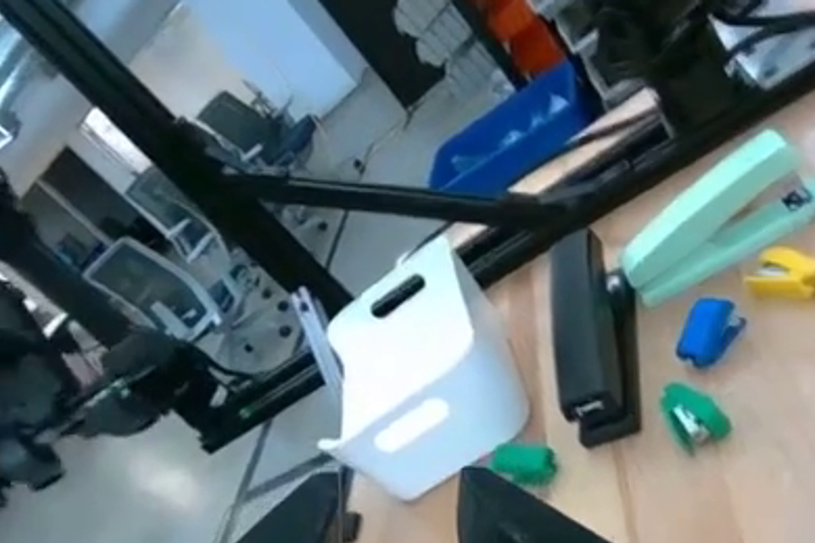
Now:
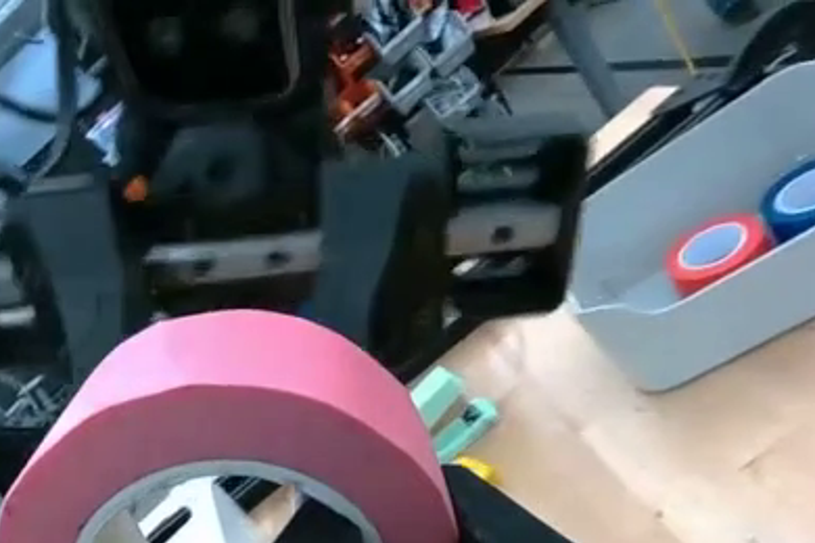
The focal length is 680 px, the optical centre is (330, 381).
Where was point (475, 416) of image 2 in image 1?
[802, 200]
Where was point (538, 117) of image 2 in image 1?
moved
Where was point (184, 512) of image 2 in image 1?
[417, 280]
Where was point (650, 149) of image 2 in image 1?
out of view
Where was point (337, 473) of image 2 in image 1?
moved
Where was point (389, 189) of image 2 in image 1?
moved
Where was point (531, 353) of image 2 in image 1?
out of view
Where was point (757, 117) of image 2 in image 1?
out of view
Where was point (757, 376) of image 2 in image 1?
out of view
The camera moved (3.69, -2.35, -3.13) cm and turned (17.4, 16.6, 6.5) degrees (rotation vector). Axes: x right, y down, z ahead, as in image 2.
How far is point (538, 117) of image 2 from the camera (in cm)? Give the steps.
Same point in image 1: it moved, so can't triangulate
Depth ≈ 16.6 cm
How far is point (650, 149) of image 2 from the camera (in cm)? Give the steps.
Same point in image 1: out of view, so can't triangulate
Depth ≈ 62.4 cm
